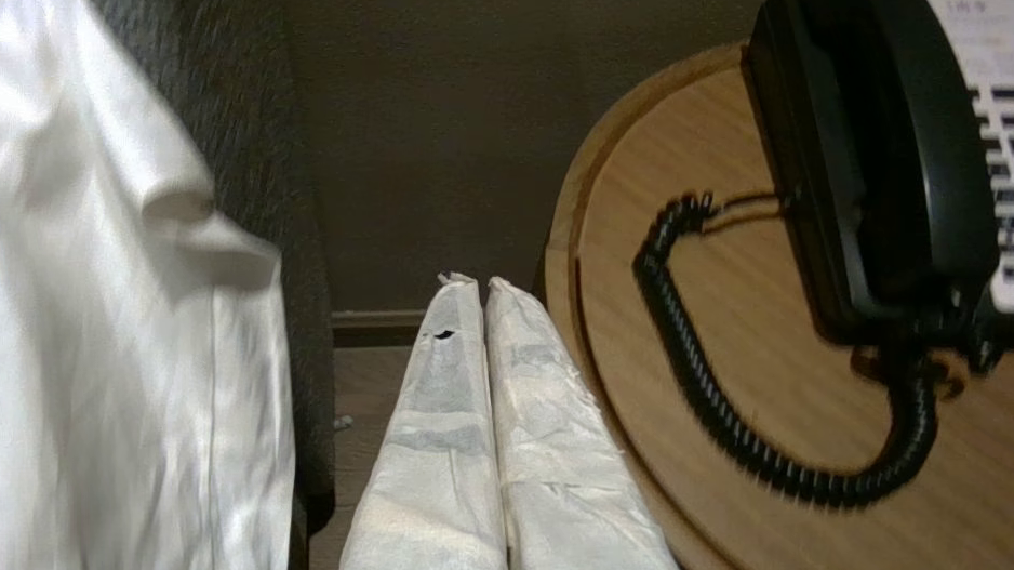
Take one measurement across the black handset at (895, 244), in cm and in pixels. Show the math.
Real size ≈ 23.0 cm
Edges: (752, 37), (984, 373)
Apparent size = √((984 − 752)² + (373 − 37)²) = 408 px
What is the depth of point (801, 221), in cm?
36.9
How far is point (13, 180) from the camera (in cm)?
25.0
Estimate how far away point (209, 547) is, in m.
0.302
